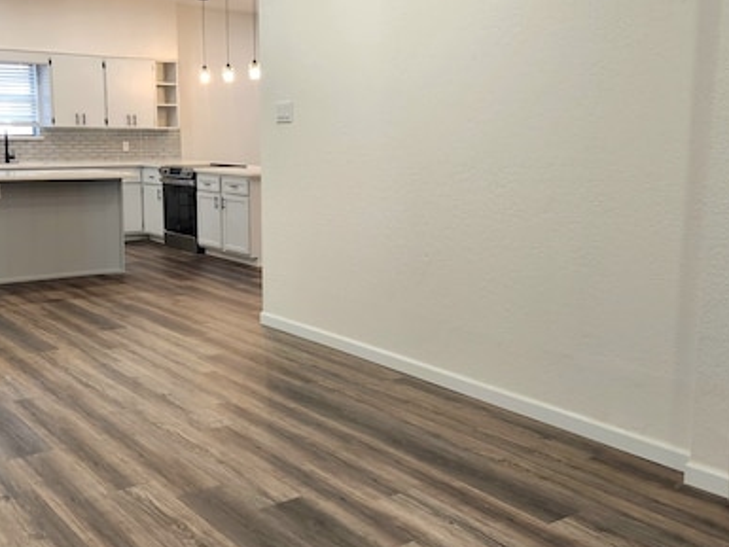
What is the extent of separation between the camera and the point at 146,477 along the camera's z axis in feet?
9.46

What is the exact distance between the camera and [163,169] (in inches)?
345

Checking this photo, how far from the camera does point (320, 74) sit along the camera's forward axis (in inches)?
179

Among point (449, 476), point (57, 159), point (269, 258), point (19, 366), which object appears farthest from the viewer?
point (57, 159)

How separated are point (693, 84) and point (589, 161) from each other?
0.50 m

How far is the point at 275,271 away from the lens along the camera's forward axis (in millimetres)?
5144

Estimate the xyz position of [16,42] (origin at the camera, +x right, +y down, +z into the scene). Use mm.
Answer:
(-3745, -2482, 8425)

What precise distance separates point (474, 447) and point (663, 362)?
793 mm

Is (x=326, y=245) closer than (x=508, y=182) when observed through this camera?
No

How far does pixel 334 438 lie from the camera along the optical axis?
330cm

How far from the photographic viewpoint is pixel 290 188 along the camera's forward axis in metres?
4.91

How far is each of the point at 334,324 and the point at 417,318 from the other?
76 cm

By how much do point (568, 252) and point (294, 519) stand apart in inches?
61.5

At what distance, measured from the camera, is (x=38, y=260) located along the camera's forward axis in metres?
6.71

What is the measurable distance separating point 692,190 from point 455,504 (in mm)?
1381

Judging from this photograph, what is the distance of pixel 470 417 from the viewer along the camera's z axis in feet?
11.7

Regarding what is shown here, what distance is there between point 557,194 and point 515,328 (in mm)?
638

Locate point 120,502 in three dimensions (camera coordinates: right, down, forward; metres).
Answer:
(-0.83, 0.78, 2.69)

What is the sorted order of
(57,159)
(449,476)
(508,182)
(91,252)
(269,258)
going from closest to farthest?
(449,476)
(508,182)
(269,258)
(91,252)
(57,159)

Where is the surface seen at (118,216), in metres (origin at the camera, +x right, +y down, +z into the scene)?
(-2.20, -0.51, 7.05)

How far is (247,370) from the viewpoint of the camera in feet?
13.9

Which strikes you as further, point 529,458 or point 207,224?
point 207,224

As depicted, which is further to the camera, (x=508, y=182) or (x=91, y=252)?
(x=91, y=252)
